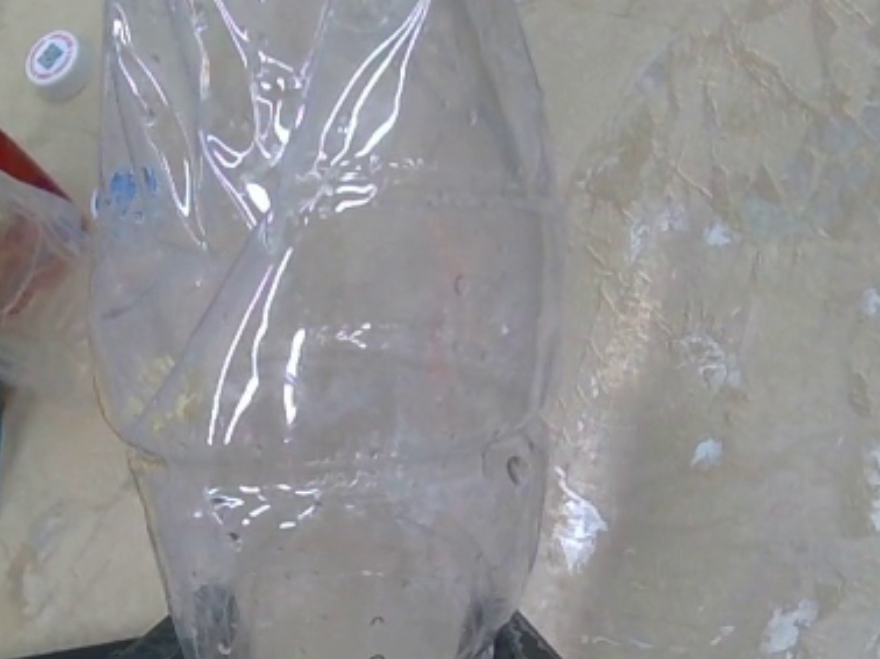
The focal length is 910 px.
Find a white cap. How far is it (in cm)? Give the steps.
Location: (59, 57)
Opposite edges: (36, 87), (81, 43)
Apparent size = sqrt((81 - 36)**2 + (87 - 43)**2) = 63 px
Actual size ~ 2.9 cm
Distance from the camera = focal length * actual size / apparent size = 910 * 2.9 / 63 = 41.9 cm
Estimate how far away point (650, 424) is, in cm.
29.9
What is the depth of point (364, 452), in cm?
8.4
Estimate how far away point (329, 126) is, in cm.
8.3
